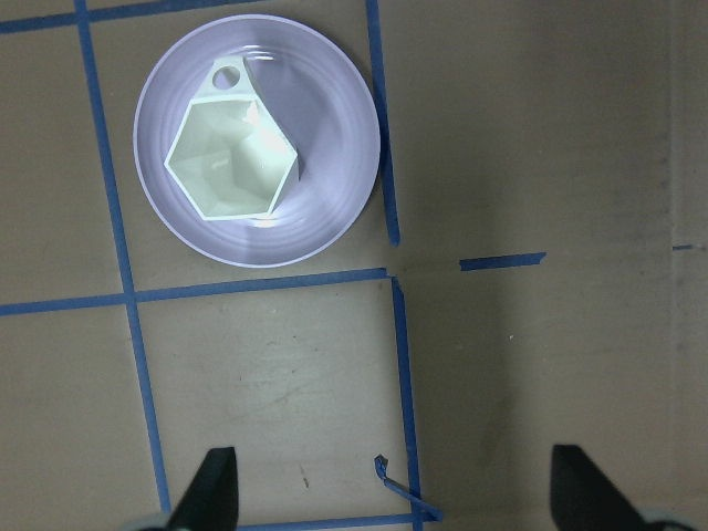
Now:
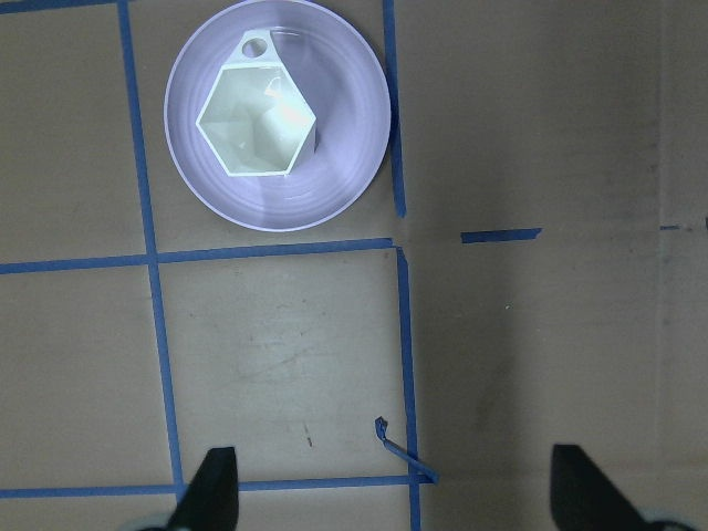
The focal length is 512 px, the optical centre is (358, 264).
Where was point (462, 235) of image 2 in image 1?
[461, 262]
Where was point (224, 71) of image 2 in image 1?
[192, 106]
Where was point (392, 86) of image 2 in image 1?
[380, 106]
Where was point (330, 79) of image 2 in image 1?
[312, 100]
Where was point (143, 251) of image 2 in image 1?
[119, 290]
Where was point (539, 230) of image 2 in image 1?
[543, 255]
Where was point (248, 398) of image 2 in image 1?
[239, 440]
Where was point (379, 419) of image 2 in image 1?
[379, 457]
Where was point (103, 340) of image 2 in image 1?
[82, 384]
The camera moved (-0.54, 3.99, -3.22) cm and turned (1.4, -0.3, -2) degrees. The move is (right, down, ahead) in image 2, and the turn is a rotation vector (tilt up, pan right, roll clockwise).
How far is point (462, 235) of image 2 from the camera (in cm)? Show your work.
In image 1: (461, 262)
Lens distortion: small
With the camera's turn undone = (461, 262) rotated by (-1.4, 0.3, 2) degrees = (464, 278)
Shift in y = 278 - 235 = 43 px
Pixels from centre = 278 - 264 = 14 px
Depth = (focal length · move down - pixels from centre · move ahead) / shift = (512 · 3.99 - 14 · (-3.22)) / 43 = (2042.88 - (-45.08)) / 43 = 2087.96 / 43 = 48.6 cm
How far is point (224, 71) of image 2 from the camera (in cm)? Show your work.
In image 1: (192, 106)
Lens distortion: small
With the camera's turn undone = (192, 106) rotated by (-1.4, 0.3, 2) degrees = (202, 114)
Shift in y = 114 - 71 = 43 px
Pixels from centre = 114 - 264 = -150 px
Depth = (focal length · move down - pixels from centre · move ahead) / shift = (512 · 3.99 - (-150) · (-3.22)) / 43 = (2042.88 - 483) / 43 = 1559.88 / 43 = 36.3 cm
